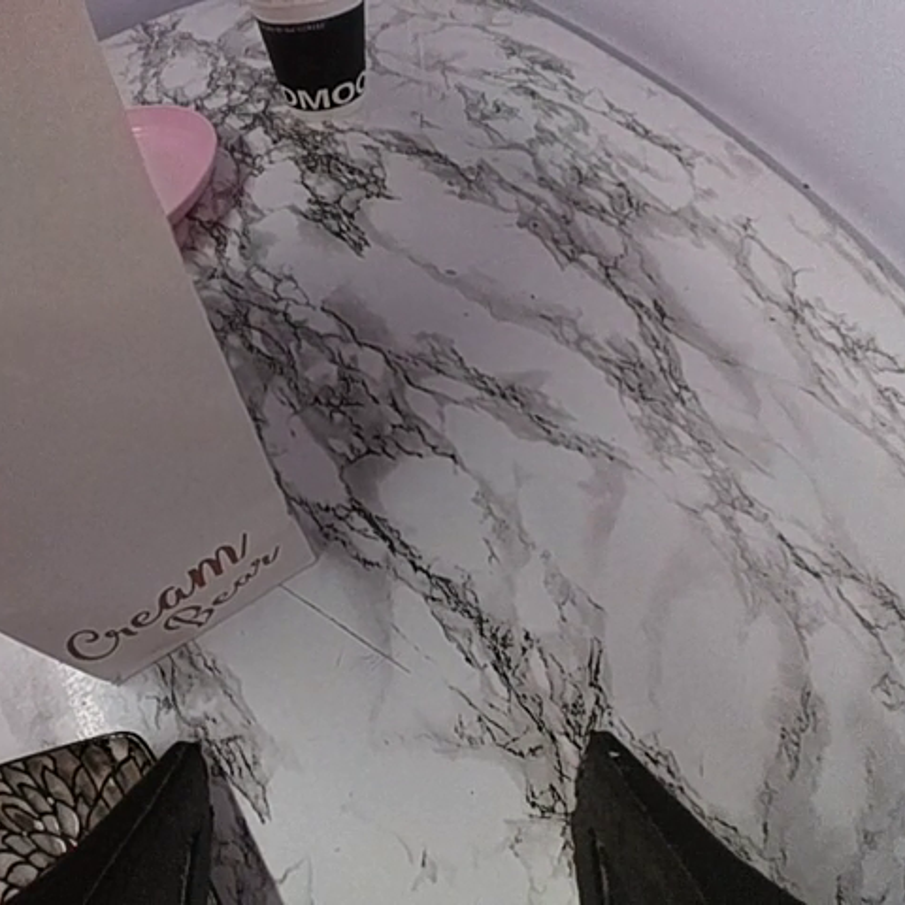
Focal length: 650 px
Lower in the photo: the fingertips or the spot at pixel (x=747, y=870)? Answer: the spot at pixel (x=747, y=870)
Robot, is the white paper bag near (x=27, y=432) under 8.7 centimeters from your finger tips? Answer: no
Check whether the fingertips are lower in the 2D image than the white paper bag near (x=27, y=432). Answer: yes
